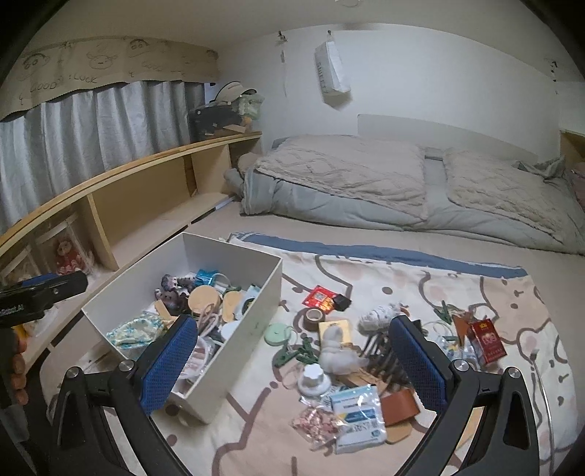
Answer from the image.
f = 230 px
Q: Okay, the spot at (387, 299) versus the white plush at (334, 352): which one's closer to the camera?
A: The white plush at (334, 352).
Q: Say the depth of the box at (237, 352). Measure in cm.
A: 29.4cm.
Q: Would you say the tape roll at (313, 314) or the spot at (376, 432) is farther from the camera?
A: The tape roll at (313, 314).
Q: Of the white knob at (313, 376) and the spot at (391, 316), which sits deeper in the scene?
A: The spot at (391, 316).
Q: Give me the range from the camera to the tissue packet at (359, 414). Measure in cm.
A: 23.1cm.
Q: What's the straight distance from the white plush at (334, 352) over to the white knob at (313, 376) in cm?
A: 4.8cm.
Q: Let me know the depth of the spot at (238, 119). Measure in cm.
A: 97.7cm.
